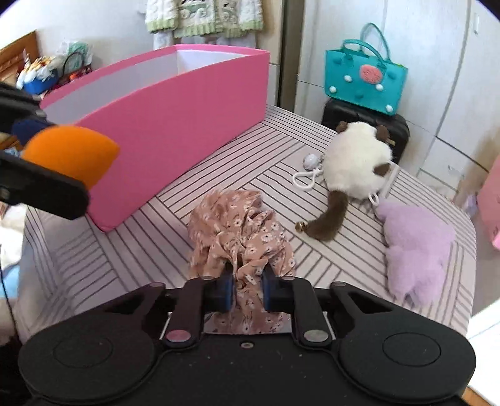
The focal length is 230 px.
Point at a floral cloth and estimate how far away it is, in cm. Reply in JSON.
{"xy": [230, 227], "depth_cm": 15.3}
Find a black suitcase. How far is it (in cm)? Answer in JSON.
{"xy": [337, 110], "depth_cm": 74.9}
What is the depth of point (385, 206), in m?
0.20
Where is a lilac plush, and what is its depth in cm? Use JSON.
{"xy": [419, 239], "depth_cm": 15.7}
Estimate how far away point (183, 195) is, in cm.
22.8
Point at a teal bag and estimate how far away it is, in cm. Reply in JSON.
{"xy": [362, 79], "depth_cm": 64.7}
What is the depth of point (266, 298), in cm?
10.0
